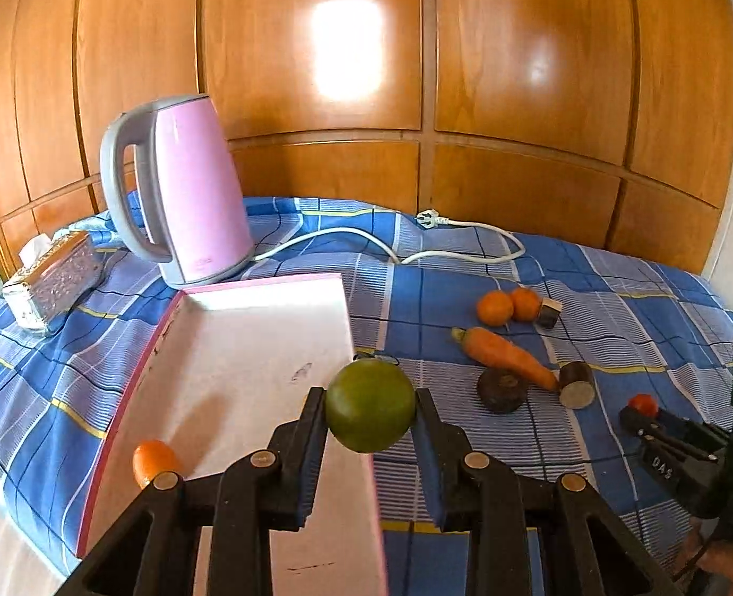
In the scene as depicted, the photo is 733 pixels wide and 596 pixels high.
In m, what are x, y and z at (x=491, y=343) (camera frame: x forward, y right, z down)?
(0.267, 0.108, 0.039)

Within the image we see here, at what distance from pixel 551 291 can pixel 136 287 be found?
572 millimetres

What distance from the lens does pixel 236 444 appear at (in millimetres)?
201

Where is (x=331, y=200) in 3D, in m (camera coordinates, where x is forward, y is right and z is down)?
(0.523, -0.057, -0.161)

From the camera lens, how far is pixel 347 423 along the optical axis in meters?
0.10

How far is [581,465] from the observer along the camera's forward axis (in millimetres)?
179

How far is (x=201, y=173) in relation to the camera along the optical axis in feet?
1.05

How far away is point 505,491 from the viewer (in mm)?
62

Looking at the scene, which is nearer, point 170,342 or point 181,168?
point 170,342

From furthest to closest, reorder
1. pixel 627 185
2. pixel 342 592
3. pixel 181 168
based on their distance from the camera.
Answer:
pixel 627 185 → pixel 181 168 → pixel 342 592

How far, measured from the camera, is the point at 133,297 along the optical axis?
0.37 meters

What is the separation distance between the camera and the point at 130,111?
23.2cm

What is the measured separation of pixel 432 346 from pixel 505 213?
0.34 metres

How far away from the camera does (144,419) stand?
204 millimetres

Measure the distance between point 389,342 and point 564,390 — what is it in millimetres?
164

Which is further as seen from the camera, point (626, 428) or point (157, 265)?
point (157, 265)

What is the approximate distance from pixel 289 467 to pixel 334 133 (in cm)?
50.7

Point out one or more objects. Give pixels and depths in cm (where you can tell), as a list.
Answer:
- green fruit (369, 405): 10.1 cm
- small orange fruit (154, 462): 15.4 cm
- pink tray (243, 345): 28.8 cm
- silver tissue box (52, 281)
- pink kettle (185, 191): 31.4 cm
